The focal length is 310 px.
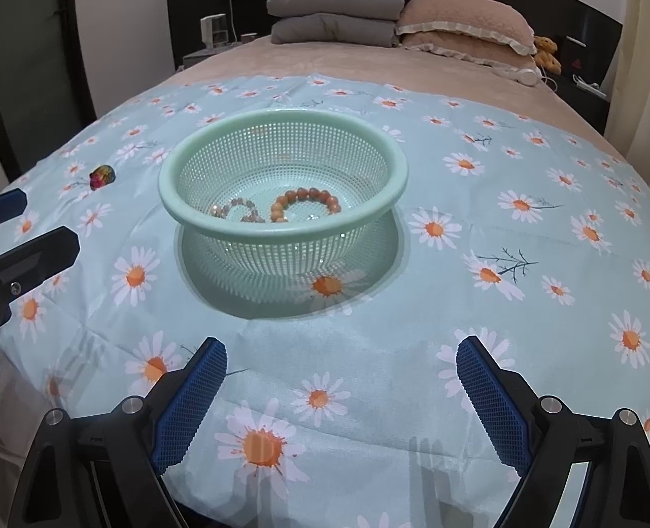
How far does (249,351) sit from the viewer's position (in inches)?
8.38

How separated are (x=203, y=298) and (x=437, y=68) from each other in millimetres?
1025

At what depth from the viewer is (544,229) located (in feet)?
0.963

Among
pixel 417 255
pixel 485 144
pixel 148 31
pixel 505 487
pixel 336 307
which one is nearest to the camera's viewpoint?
pixel 505 487

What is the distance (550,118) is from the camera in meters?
0.604

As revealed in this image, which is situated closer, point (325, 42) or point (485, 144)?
point (485, 144)

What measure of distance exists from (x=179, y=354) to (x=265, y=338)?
0.229ft

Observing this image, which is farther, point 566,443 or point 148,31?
point 148,31

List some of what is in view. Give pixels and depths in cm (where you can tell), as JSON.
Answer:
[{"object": "basket", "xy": [389, 162], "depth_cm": 25.5}, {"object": "paler bead string", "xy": [237, 210]}, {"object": "bracelet", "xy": [306, 203]}]

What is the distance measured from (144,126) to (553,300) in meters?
0.713

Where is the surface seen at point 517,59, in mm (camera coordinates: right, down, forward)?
(855, -914, 975)

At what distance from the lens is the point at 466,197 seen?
1.084ft

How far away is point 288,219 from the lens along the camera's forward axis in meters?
0.298

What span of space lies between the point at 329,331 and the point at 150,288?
6.44 inches

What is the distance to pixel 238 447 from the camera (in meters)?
0.172

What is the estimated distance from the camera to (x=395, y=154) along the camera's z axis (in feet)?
0.817

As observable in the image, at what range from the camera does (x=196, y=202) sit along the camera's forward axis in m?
0.278

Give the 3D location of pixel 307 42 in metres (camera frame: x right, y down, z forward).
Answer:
(-0.095, -1.034, 1.195)
